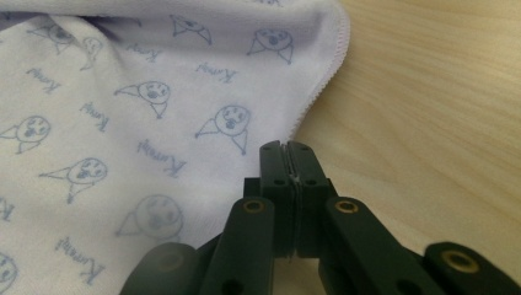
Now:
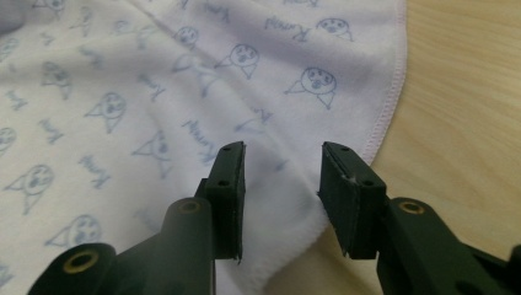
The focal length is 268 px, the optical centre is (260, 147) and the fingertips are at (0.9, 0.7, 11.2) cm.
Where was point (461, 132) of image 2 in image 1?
[379, 110]
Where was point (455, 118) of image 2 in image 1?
[374, 97]
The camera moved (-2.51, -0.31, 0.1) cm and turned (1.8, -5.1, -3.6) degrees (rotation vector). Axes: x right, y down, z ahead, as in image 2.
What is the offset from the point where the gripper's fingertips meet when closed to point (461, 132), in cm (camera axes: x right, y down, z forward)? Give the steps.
In image 1: (379, 110)
Lens distortion: small
With the camera's turn undone = (379, 110) rotated by (-1.8, 5.1, 3.6) degrees = (410, 126)
Disparity in x = 410 - 461 = -51 px
Pixels from centre = 410 - 260 = 150 px
Depth = (focal length * move right - pixels from centre * move ahead) / disparity = (268 * (-2.51) - 150 * 0.1) / (-51) = (-672.68 - 15) / (-51) = -687.68 / (-51) = 13.5 cm
Right of the camera ≈ 10.3 cm
Down from the camera ≈ -0.8 cm
Offset = (right, down, depth) - fingertips = (10.3, -0.8, 13.5) - (0.9, 0.7, 11.2) = (9.4, -1.5, 2.3) cm
Is that point where the fingertips would close? no
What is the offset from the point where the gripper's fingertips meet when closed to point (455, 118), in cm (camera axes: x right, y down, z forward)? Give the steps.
In image 1: (374, 97)
Lens distortion: small
With the camera's turn undone = (374, 97) rotated by (-1.8, 5.1, 3.6) degrees = (405, 112)
Disparity in x = 405 - 455 = -50 px
Pixels from centre = 405 - 260 = 145 px
Depth = (focal length * move right - pixels from centre * move ahead) / disparity = (268 * (-2.51) - 145 * 0.1) / (-50) = (-672.68 - 14.5) / (-50) = -687.18 / (-50) = 13.7 cm
Right of the camera ≈ 10.1 cm
Down from the camera ≈ -1.5 cm
Offset = (right, down, depth) - fingertips = (10.1, -1.5, 13.7) - (0.9, 0.7, 11.2) = (9.2, -2.2, 2.5) cm
Is that point where the fingertips would close? no
